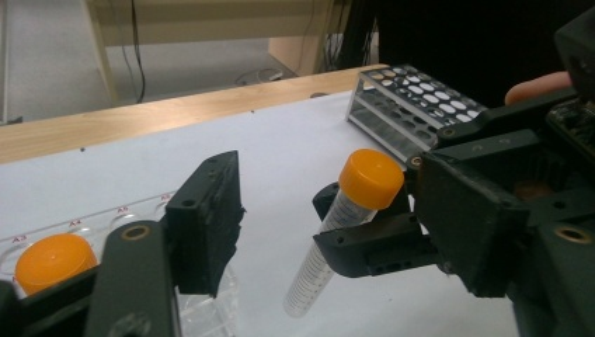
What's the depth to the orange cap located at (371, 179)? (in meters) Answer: 0.101 m
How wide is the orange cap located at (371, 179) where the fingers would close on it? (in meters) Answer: 0.020 m
